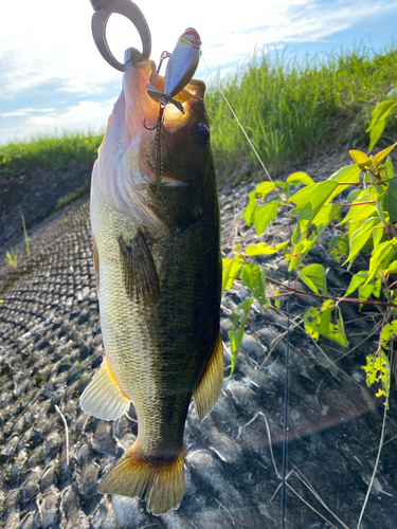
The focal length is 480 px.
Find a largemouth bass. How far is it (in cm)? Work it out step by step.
Position in the image: (157, 280)
Endpoints: (154, 65), (154, 512)
Size in pixels = 512 - 65 = 447 px
True size ~ 42.7 cm
Depth = focal length * true size / size in pixels = 480 * 42.7 / 447 = 45.9 cm
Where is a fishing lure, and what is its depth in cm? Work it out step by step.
Position in the image: (174, 85)
Endpoints: (159, 190), (193, 28)
Size in pixels = sqrt((193 - 159)**2 + (190 - 28)**2) = 166 px
True size ~ 12.6 cm
Depth = focal length * true size / size in pixels = 480 * 12.6 / 166 = 36.4 cm
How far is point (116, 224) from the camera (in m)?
0.46
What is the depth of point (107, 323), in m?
0.47
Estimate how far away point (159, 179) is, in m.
0.44
